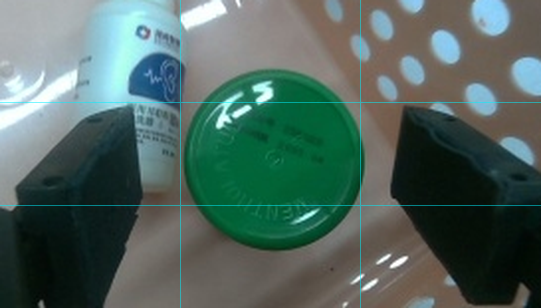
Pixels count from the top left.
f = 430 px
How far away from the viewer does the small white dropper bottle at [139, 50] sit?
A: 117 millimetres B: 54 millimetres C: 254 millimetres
A: 117 millimetres
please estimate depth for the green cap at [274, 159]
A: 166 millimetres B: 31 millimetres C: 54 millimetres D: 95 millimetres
D: 95 millimetres
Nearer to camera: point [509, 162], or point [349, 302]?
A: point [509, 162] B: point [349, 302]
A: point [509, 162]
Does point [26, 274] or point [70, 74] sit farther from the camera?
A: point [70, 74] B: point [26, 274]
A: point [70, 74]
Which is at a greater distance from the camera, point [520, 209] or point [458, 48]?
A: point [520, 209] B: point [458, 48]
B: point [458, 48]
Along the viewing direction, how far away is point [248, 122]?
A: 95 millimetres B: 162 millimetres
A: 95 millimetres
